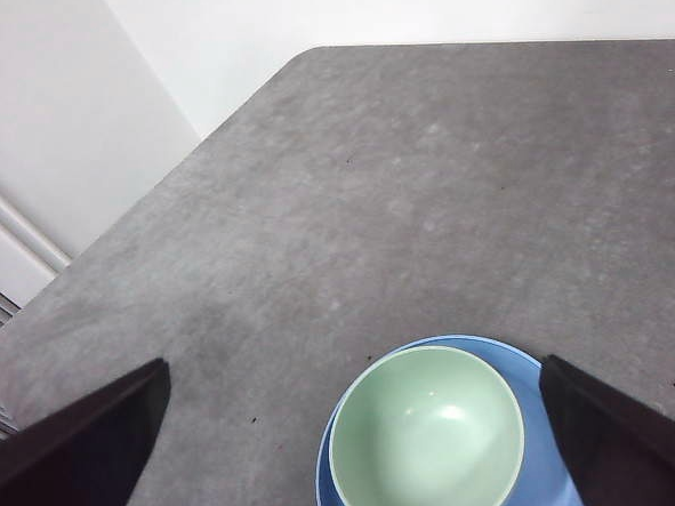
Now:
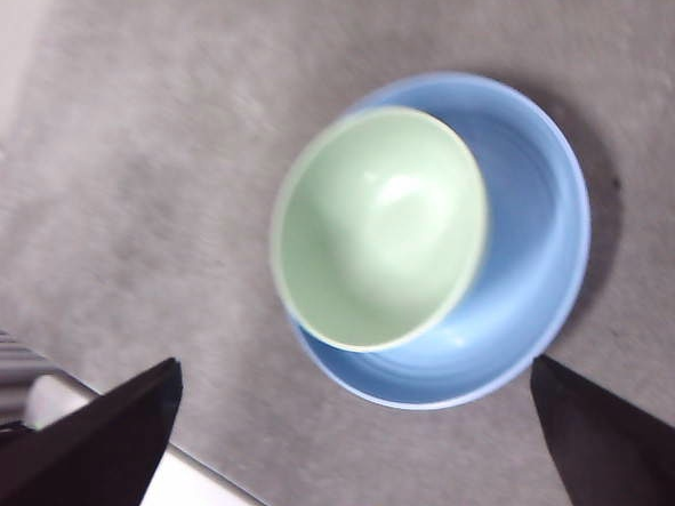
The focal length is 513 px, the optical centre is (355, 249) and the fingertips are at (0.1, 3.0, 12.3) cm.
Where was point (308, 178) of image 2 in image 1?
[373, 378]
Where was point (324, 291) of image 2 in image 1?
[360, 476]
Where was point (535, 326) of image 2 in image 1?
out of view
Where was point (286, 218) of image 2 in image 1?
[346, 403]
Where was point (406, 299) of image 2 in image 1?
out of view
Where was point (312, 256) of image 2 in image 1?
[356, 442]
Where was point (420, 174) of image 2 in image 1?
[466, 407]
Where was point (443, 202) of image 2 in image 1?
[480, 439]
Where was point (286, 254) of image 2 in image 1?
[337, 432]
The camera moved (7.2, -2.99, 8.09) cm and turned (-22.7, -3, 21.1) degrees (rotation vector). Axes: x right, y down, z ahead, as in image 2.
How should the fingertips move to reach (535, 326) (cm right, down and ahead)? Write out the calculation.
Same point in image 1: out of view, so can't triangulate
Depth by eye: about 27.3 cm
Right of the camera = (x - centre x) * depth / focal length = (535 - 355) * 27.3 / 513 = 9.6 cm
Down from the camera = (y - centre y) * depth / focal length = (326 - 249) * 27.3 / 513 = 4.1 cm
From the fingertips = (right, down, depth) - fingertips = (9.6, 4.1, 27.3) - (0.1, 3.0, 12.3) = (9.5, 1.1, 15.0) cm
If I closed now, would that point be between the fingertips? no
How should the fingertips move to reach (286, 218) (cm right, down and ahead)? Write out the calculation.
Same point in image 1: (346, 403)
Lens distortion: small
Corrected for the turn = (346, 403) rotated by (22.7, 3, -21.1) degrees = (390, 188)
Parallax in x = 390 - 286 = 104 px
Pixels from centre = 390 - 355 = 35 px
Depth = (focal length * move right - pixels from centre * move ahead) / parallax = (513 * 7.2 - 35 * 8.09) / 104 = (3693.6 - 283.15) / 104 = 3410.45 / 104 = 32.8 cm
Right of the camera = (x - centre x) * depth / focal length = (286 - 355) * 32.8 / 513 = -4.4 cm
Down from the camera = (y - centre y) * depth / focal length = (218 - 249) * 32.8 / 513 = -2.0 cm
From the fingertips = (right, down, depth) - fingertips = (-4.4, -2.0, 32.8) - (0.1, 3.0, 12.3) = (-4.5, -5.0, 20.5) cm
If I closed now, would that point be between the fingertips? no
